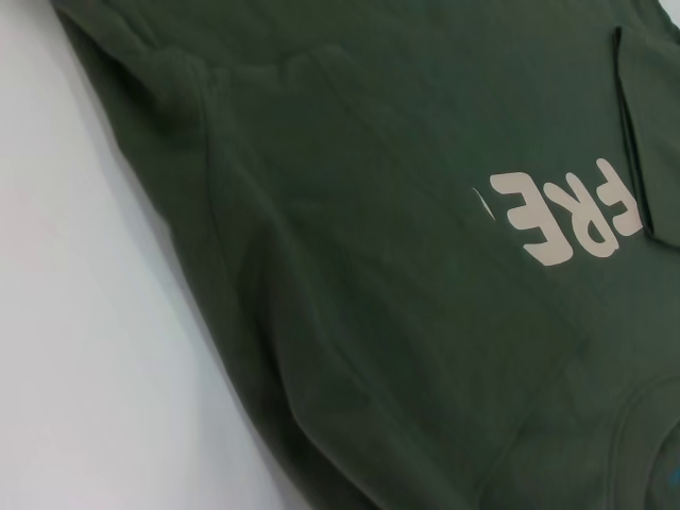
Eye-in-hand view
So how far away from us is the shirt at [372, 267] in this picture?
(A) 16.0 cm
(B) 26.0 cm
(C) 9.9 cm
B
Work out whether the surface at [312, 439] or the surface at [256, 54] is the more distant one.
(A) the surface at [256, 54]
(B) the surface at [312, 439]
A
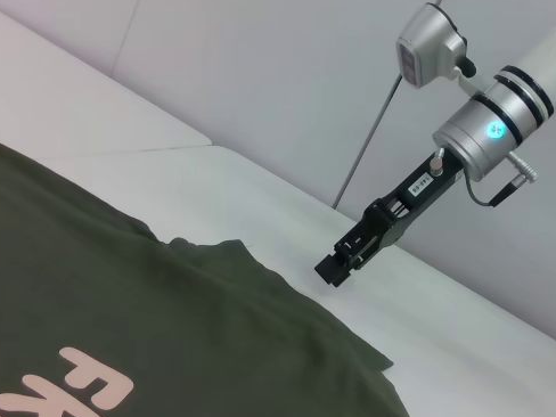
So how far away from us is the surface at [178, 72] in this picture?
(A) 853.2 cm
(B) 412.8 cm
(C) 96.7 cm
(D) 199.8 cm
C
Work out whether the shirt at [117, 316] or the pale wall at [288, 42] is the more distant one.
(A) the pale wall
(B) the shirt
A
